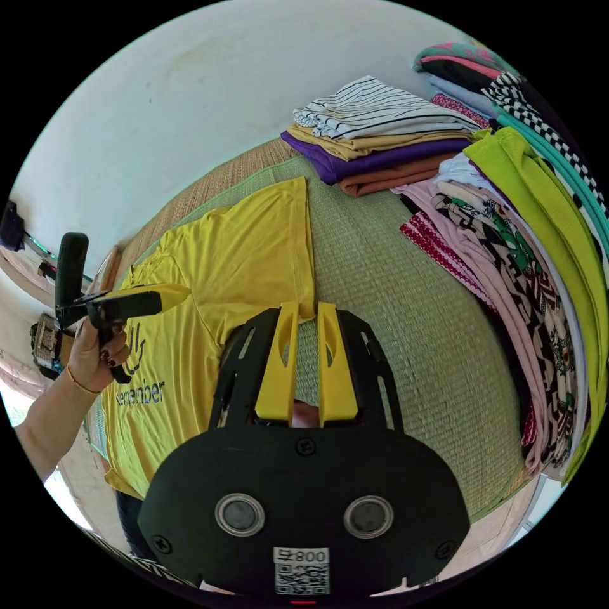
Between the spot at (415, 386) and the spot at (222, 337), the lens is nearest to the spot at (415, 386).
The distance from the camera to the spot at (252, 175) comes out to 394 mm.
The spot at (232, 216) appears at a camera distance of 340 mm.
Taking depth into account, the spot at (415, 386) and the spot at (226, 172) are 746 mm apart.
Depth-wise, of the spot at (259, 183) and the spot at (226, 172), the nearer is the spot at (259, 183).
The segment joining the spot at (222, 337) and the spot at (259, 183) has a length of 365 mm.
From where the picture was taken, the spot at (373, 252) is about 215 mm away.
